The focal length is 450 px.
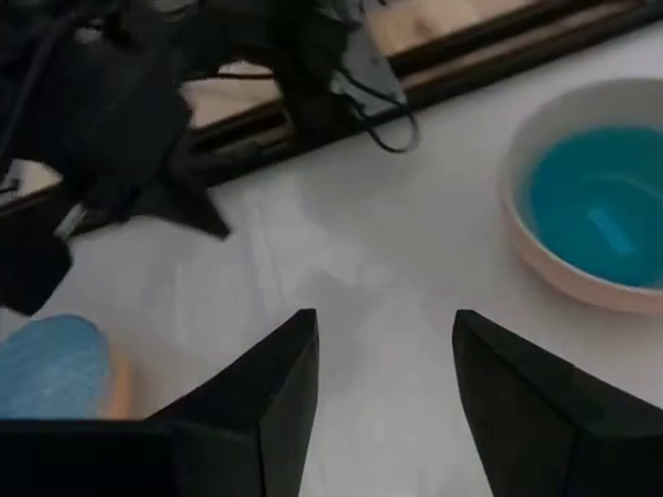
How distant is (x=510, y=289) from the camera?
1.099 feet

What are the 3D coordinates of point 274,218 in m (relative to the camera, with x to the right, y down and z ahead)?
(-0.054, -0.028, 0.424)

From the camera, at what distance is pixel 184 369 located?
14.53 inches

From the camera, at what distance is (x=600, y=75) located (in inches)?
16.29

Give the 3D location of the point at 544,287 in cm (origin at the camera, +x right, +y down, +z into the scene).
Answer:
(15.9, 2.9, 32.9)

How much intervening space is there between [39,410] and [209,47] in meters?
0.271

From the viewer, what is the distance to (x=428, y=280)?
13.96 inches

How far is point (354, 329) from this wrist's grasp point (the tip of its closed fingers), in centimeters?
24.5

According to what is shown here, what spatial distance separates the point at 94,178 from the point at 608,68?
1.468 ft

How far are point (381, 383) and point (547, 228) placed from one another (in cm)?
16.9

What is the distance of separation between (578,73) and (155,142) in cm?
40.0

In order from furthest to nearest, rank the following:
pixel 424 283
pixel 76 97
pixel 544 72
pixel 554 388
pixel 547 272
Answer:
pixel 544 72, pixel 424 283, pixel 547 272, pixel 76 97, pixel 554 388

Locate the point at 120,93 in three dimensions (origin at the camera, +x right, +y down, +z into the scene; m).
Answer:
(-0.089, -0.065, 0.190)

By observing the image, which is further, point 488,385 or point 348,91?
point 348,91

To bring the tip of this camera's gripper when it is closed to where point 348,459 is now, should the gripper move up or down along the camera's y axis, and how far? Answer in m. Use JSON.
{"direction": "down", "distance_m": 0.125}

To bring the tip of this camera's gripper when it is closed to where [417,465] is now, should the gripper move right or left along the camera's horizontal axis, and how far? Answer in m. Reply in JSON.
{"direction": "right", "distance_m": 0.044}

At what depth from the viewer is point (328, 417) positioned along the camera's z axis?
321mm

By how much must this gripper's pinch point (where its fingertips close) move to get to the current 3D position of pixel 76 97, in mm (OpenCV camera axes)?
(-123, -84, 85)

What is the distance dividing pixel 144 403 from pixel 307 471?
148 mm

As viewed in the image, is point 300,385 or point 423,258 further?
point 423,258

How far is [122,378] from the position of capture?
332 mm

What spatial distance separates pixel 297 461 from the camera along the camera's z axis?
0.084 m

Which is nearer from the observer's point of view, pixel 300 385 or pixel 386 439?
pixel 300 385

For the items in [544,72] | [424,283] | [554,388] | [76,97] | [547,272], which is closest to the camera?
[554,388]

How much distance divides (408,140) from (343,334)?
20.2 cm

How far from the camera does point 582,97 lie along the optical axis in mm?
324

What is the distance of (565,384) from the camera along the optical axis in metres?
0.067
